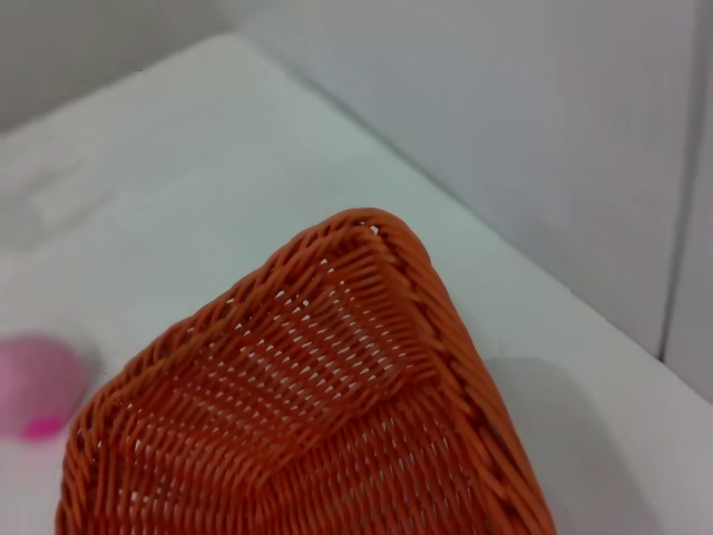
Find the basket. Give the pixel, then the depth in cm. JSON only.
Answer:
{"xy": [334, 422], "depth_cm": 37.3}

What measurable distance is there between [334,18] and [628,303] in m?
0.253

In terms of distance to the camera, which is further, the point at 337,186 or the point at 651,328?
the point at 337,186

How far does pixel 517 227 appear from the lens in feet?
1.300

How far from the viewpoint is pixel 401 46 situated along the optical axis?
0.380 m

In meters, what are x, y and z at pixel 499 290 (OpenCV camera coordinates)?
(0.082, 0.013, 0.406)

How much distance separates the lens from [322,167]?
0.518 m

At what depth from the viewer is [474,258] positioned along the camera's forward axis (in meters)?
0.426

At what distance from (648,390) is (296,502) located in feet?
0.623

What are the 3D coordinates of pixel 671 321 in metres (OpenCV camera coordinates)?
(0.144, 0.025, 0.319)

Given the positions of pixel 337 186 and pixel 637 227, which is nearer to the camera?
pixel 637 227

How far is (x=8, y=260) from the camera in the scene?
526mm

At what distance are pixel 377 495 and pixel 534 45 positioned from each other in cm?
22.4

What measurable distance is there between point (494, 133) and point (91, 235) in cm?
32.8

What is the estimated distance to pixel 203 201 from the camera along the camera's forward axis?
521mm

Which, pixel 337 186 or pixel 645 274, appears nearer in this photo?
pixel 645 274

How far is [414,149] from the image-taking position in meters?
0.459

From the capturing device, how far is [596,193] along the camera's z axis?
0.306m
